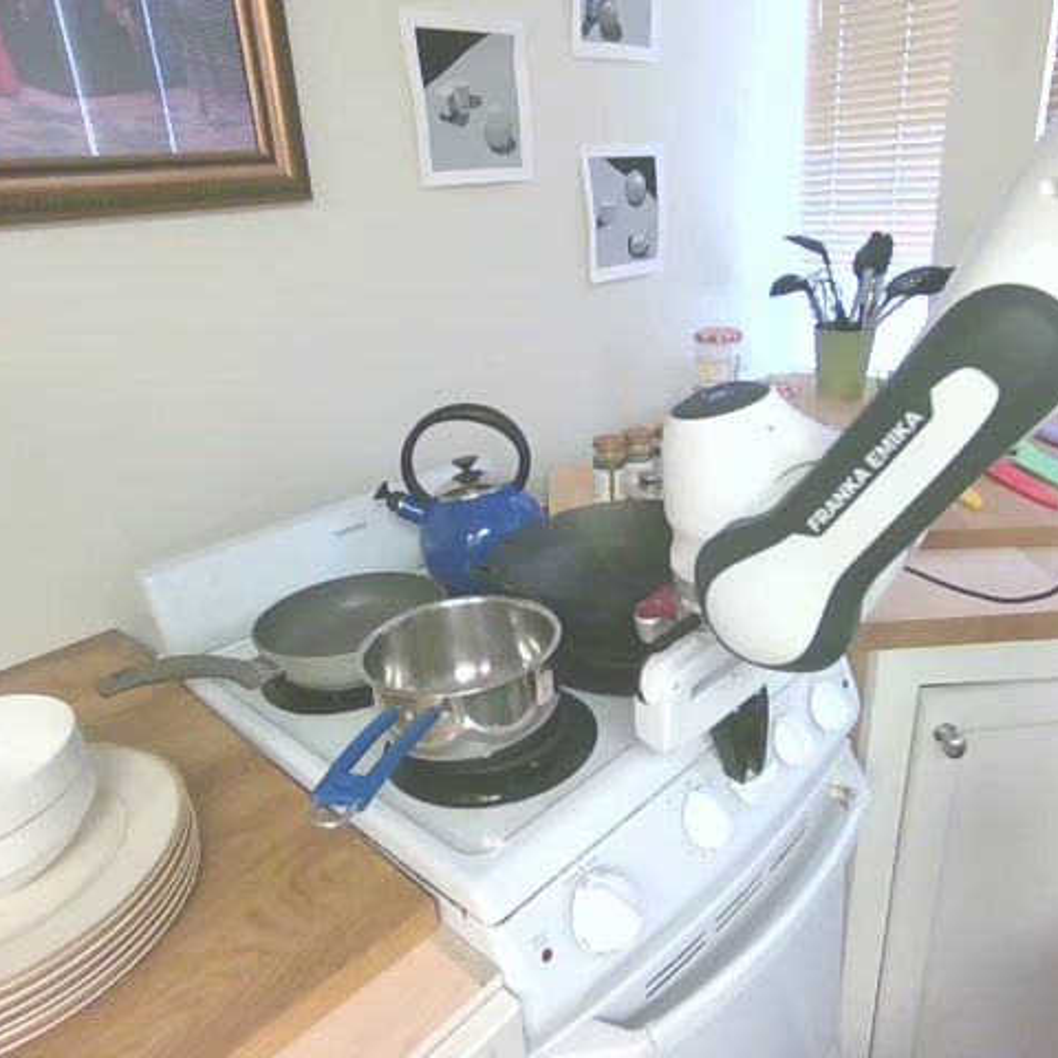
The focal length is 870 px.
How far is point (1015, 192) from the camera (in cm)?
39.2
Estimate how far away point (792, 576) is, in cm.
46.7
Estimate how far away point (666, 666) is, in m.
0.626
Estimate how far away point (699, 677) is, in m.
0.642
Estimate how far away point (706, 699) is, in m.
0.651
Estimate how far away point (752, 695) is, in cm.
70.3
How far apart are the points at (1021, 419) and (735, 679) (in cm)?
33.5
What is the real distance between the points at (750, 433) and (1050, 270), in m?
0.212
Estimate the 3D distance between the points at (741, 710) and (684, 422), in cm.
25.9
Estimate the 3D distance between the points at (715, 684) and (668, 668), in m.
0.051
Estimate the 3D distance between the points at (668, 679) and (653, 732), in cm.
5.1
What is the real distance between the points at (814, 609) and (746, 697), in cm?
23.6
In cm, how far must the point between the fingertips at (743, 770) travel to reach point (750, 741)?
4.3
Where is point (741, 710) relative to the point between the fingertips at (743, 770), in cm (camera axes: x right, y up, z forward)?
-1.4, 6.2, -5.1
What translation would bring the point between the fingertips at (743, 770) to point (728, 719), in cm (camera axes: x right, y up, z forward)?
-2.6, 5.7, -5.8
